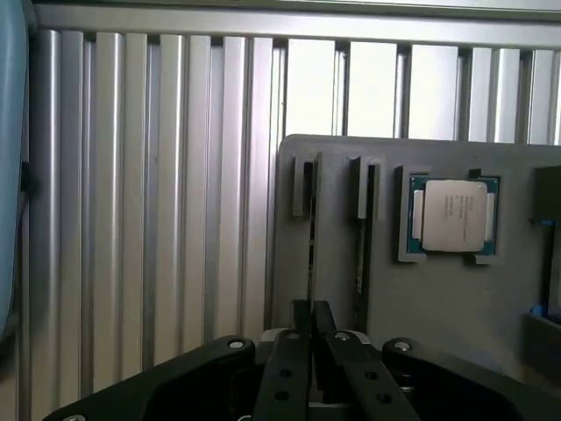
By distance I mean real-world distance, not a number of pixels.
| the point at column 273, row 231 ↔ the point at column 523, row 68 distance | 0.196 meters |
| the point at column 163, row 103 camera distance | 0.219 meters |
| measured distance the point at column 163, row 103 to the point at column 417, row 279 | 0.196 meters |
| measured depth of the point at column 273, row 231 | 0.223 meters |
| the point at column 557, row 146 depth estimate | 0.216 meters |
| the point at column 127, row 79 observed depth | 0.218 meters |
| range to the point at column 504, row 227 | 0.206 meters |
| camera depth of the point at column 417, row 279 | 0.217 meters |
